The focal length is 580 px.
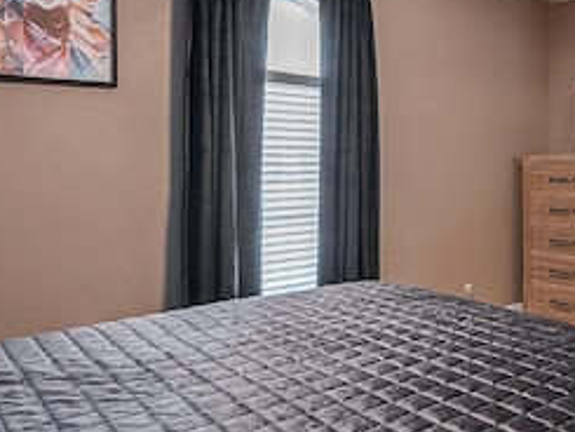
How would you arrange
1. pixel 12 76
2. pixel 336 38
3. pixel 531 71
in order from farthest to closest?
pixel 531 71 → pixel 336 38 → pixel 12 76

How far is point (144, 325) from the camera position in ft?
7.01

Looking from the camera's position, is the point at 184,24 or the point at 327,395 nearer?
the point at 327,395

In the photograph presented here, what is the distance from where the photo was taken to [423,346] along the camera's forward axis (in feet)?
5.40

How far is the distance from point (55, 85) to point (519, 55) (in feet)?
10.4

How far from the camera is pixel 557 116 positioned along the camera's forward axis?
4408 millimetres

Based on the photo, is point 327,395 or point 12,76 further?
point 12,76

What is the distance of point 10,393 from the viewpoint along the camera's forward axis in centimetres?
160

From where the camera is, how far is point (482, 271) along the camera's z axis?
4.19 m

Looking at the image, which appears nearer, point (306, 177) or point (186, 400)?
point (186, 400)

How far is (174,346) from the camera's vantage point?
187cm

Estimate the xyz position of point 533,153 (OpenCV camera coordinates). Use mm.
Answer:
(1996, -499, 4378)

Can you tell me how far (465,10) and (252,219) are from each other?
221cm

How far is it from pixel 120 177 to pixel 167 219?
0.96 feet

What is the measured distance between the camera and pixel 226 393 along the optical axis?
1.46 meters

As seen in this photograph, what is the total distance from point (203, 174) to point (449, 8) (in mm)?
2136

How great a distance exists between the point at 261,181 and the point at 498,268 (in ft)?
6.79

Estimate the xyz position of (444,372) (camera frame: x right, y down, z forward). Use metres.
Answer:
(0.40, 0.39, 1.43)

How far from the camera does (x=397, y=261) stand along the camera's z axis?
383cm

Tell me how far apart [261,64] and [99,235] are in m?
1.13

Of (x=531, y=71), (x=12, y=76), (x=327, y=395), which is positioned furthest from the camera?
(x=531, y=71)

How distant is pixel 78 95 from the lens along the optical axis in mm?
2909

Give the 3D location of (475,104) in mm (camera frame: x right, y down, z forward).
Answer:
(1389, -826, 4073)
